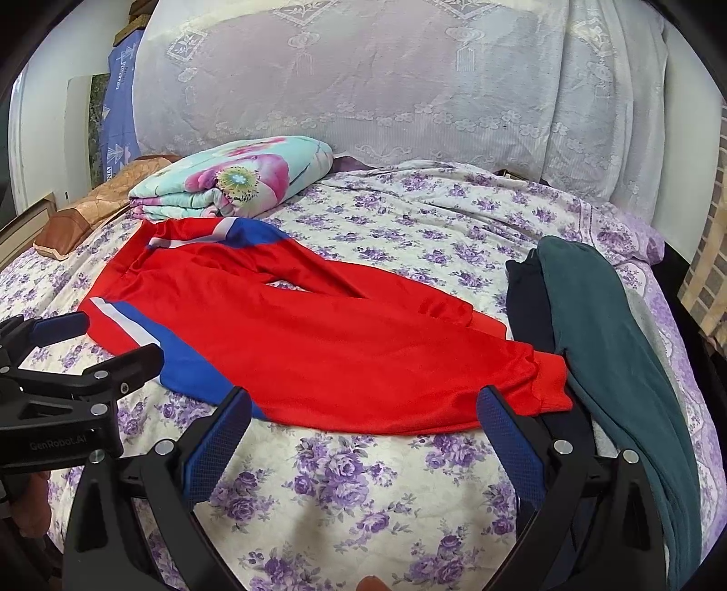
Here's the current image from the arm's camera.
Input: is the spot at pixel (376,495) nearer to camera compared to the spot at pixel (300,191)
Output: Yes.
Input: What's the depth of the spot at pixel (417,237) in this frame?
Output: 53.0cm.
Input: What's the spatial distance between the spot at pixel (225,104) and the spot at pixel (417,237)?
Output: 80.2cm.
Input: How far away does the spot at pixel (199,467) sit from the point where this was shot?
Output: 6.4cm.
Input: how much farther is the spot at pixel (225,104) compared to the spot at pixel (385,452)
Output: 45.3cm.
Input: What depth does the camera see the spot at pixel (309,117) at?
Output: 67.8cm.
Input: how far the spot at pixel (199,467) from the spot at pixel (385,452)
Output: 17.3cm.
